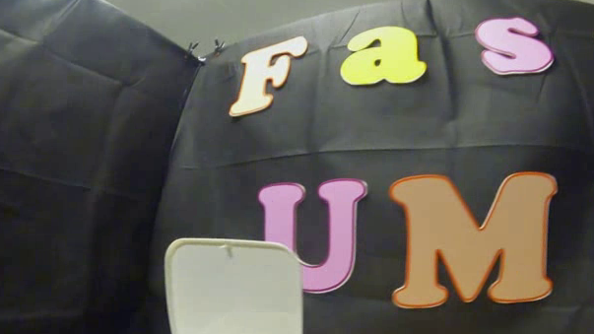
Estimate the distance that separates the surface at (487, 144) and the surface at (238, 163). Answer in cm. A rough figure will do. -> approximately 68 centimeters
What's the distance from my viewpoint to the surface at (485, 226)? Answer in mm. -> approximately 552 millimeters
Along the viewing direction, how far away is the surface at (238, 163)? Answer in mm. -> approximately 983 millimeters
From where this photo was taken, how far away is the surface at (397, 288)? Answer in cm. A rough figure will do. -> approximately 61 centimeters
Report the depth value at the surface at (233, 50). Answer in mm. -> approximately 1193 millimeters
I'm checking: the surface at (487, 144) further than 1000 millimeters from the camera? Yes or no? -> no
